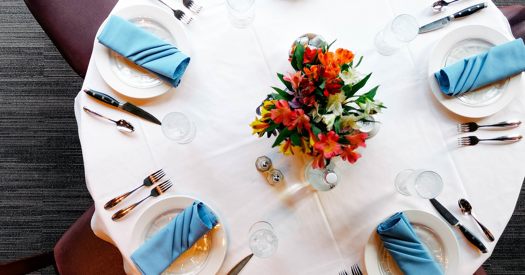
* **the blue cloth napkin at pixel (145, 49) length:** 0.26 m
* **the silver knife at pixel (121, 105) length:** 0.24 m
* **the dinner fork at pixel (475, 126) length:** 0.19 m
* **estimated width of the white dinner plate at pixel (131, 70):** 0.27 m
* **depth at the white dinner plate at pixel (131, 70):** 1.22 m
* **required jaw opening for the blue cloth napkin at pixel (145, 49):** 0.09 m
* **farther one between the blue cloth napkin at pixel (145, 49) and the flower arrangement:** The blue cloth napkin
